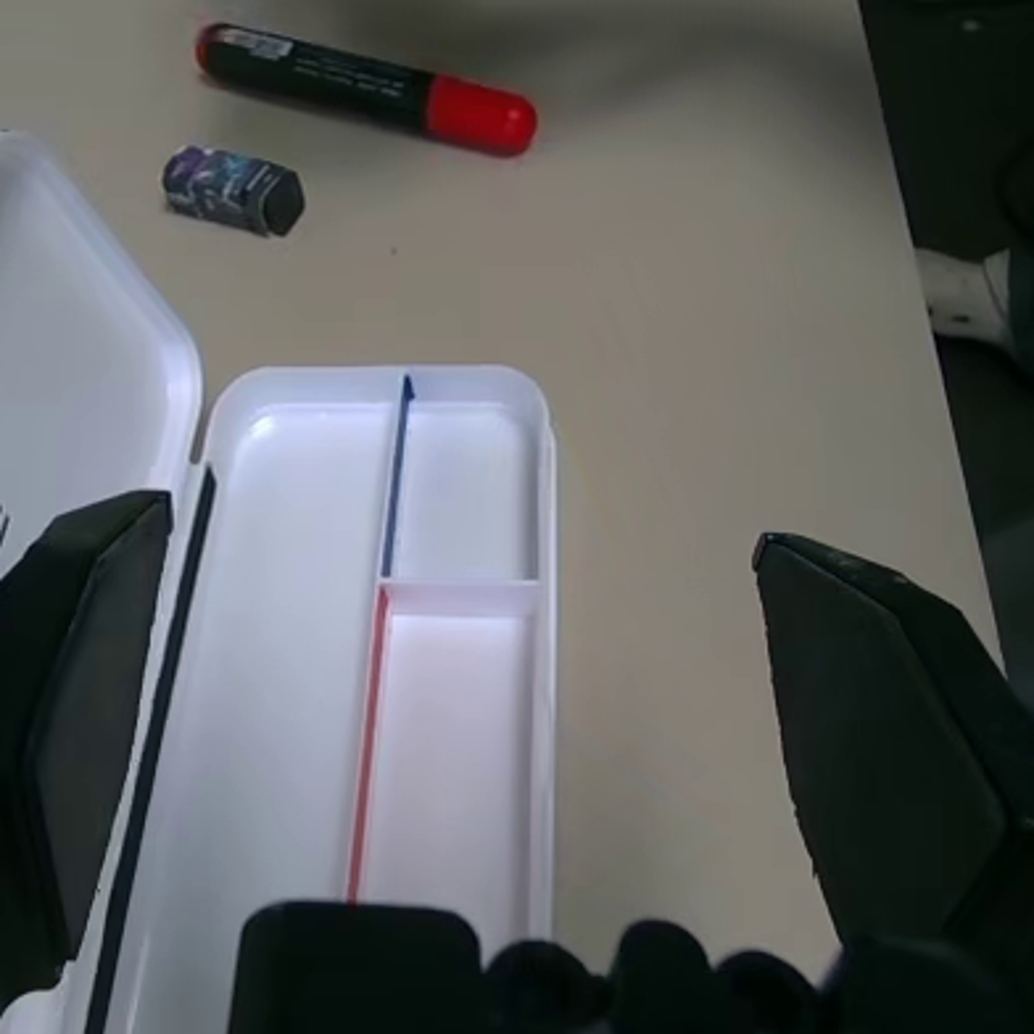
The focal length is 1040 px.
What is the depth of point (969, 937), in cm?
7.6
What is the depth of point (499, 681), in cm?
23.0
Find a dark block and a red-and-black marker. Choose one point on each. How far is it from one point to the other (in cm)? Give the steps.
Dark block: at (233, 193), depth ≈ 31.2 cm
Red-and-black marker: at (365, 88), depth ≈ 32.9 cm
Difference across the image ≈ 5.5 cm
Depth difference = 32.9 - 31.2 = 1.7 cm
Straight-line distance = sqrt(difference across the image^2 + depth difference^2) = sqrt(5.5^2 + 1.7^2) = 5.8 cm
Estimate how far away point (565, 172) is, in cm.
31.5
